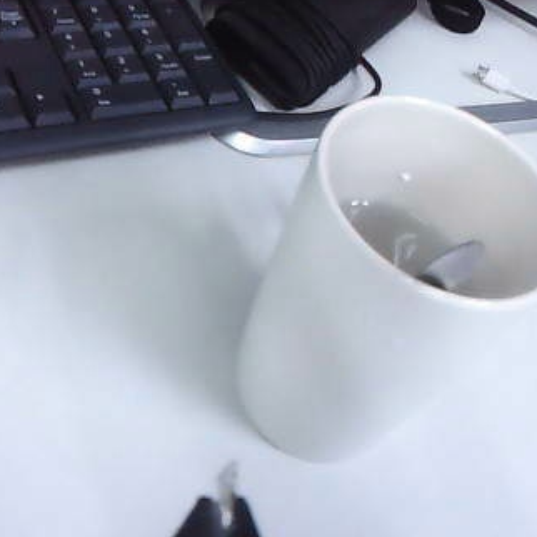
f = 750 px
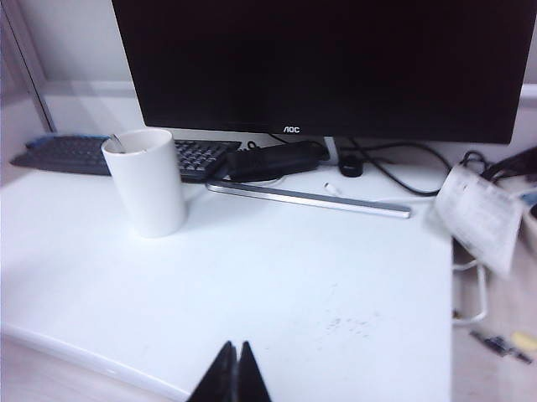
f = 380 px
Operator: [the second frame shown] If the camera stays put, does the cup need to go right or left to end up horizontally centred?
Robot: right
